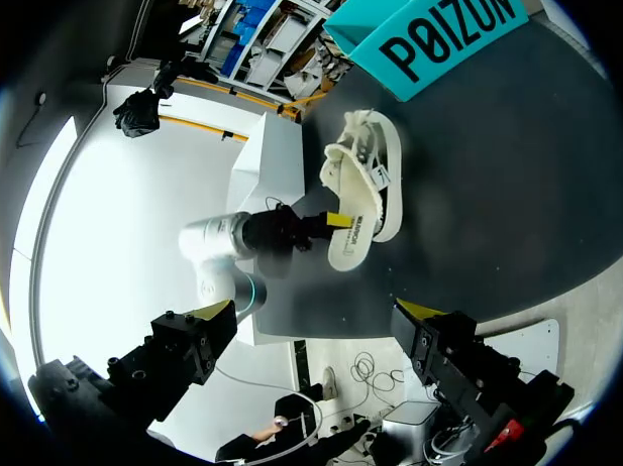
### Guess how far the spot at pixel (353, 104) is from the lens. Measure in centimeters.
46.4 centimeters

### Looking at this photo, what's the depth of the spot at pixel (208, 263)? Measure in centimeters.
40.1 centimeters

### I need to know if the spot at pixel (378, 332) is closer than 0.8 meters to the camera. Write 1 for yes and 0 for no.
1

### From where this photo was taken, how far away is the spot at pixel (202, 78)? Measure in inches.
56.8 inches

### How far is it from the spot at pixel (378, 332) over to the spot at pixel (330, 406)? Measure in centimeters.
161.7 centimeters

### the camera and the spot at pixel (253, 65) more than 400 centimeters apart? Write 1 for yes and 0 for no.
0

